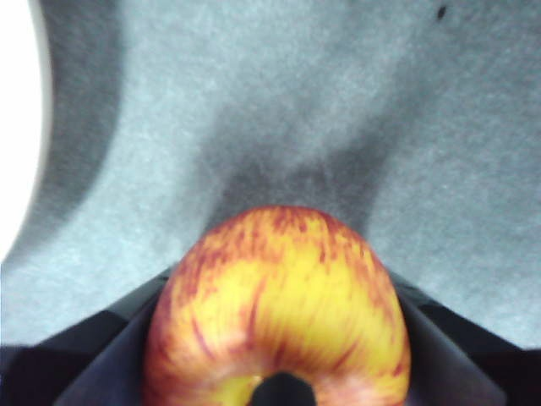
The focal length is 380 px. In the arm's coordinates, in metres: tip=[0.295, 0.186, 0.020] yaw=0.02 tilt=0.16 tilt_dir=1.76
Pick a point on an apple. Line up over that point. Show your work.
Apple: pixel (282, 291)
Where the gripper would land: (276, 275)
Error right in the image ≈ 0.002 m
Error up in the image ≈ 0.019 m (as if seen from straight overhead; perspective puts the point's pixel below the landing spot)
Image right, in the arm's axes = (cos(yaw), sin(yaw)) = (cos(0.02), sin(0.02)) = (1.000, 0.020)
Image up, in the arm's axes = (-sin(yaw), cos(yaw)) = (-0.020, 1.000)
Move = error right × image right + error up × image up = 0.002 × (1.000, 0.020) + 0.019 × (-0.020, 1.000) = (0.002, 0.019) m
New position = tip + move = (0.295, 0.186) + (0.002, 0.019) = (0.297, 0.205) m
Length of the move = √(0.002² + 0.019²) = 0.019 m
Lined up before moving (within 0.02 m)? 0.019 < 0.02, so yes
